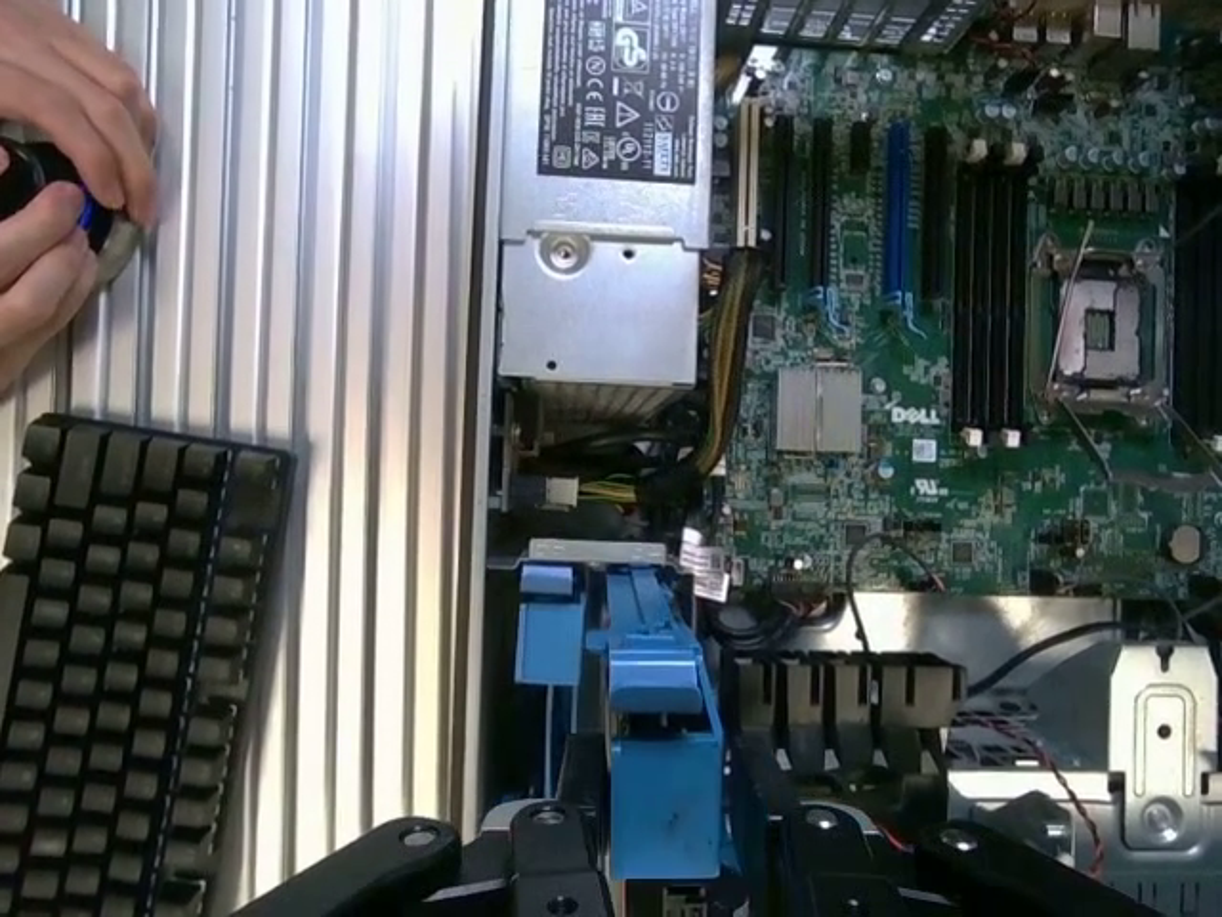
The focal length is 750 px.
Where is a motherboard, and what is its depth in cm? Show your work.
Pixel: (982, 383)
Edges: (968, 48), (968, 593)
Span in pixels = 593 - 48 = 545 px
True span ≈ 28.6 cm
Distance from the camera = focal length * true span / span in pixels = 750 * 28.6 / 545 = 39.4 cm
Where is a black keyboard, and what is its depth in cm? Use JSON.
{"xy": [142, 543], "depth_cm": 35.0}
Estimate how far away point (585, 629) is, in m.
0.245
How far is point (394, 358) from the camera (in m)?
0.397
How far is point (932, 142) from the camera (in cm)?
38.7
